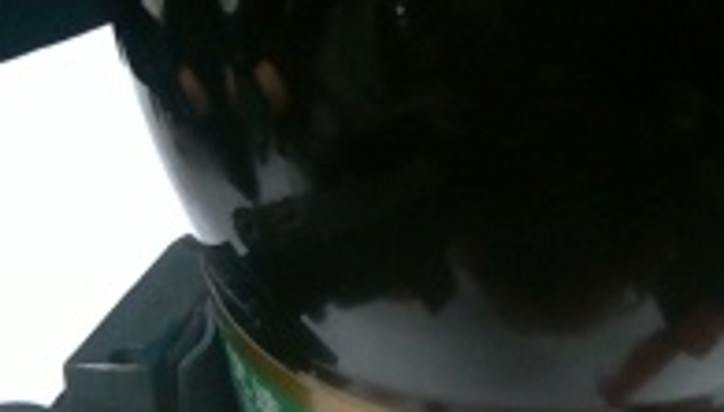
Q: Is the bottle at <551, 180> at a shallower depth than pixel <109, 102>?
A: yes
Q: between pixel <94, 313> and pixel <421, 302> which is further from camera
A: pixel <94, 313>
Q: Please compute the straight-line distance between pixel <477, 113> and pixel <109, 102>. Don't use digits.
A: forty centimetres
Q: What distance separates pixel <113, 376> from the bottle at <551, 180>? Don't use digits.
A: four centimetres
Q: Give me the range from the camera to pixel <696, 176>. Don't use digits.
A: five centimetres
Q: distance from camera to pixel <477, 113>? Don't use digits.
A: five centimetres
